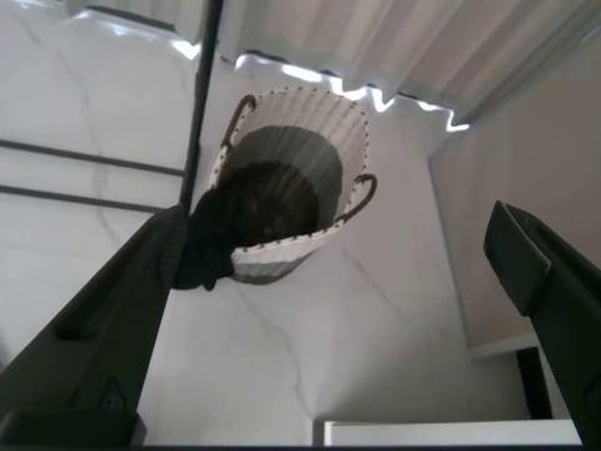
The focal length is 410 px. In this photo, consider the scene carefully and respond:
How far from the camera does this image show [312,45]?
1537 millimetres

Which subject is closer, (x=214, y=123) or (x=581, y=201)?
(x=581, y=201)

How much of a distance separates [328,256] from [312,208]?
19.0 cm

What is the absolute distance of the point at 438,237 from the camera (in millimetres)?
1526

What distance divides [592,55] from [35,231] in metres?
1.636

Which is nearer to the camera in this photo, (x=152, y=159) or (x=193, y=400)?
(x=193, y=400)

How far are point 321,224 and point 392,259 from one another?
0.387m

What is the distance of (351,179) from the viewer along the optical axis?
100.0 centimetres

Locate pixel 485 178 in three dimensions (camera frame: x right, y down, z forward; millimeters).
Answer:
(652, -166, 1413)

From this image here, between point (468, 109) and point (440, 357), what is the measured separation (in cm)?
109.7

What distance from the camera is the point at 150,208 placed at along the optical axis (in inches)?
47.03

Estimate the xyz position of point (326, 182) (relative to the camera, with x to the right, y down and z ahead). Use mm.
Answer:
(75, -126, 1189)

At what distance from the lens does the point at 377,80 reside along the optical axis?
1670mm

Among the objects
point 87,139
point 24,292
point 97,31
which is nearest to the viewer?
point 24,292

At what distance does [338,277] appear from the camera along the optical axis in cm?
131.7

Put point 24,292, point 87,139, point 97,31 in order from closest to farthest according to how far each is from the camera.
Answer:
point 24,292, point 87,139, point 97,31

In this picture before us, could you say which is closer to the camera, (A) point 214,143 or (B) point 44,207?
(B) point 44,207

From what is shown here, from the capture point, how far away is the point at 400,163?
5.313ft

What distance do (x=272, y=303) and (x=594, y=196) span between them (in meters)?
0.947

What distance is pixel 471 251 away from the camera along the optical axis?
55.61 inches

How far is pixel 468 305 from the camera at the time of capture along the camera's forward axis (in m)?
1.382

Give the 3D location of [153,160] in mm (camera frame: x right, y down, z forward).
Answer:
(-464, -203, 1276)

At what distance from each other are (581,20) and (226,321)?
1.568 m
